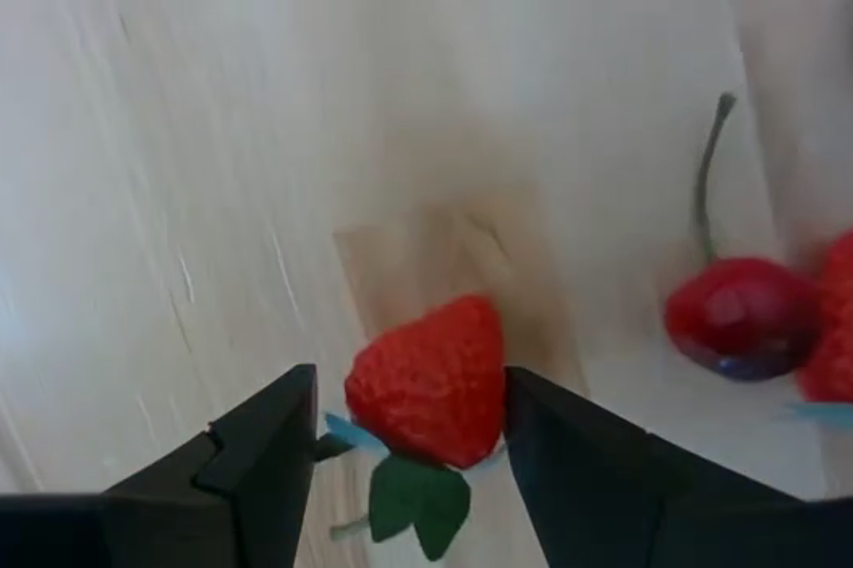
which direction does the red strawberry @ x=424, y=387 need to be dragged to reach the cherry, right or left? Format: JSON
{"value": "right"}
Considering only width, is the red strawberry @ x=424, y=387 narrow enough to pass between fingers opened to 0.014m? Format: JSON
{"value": false}
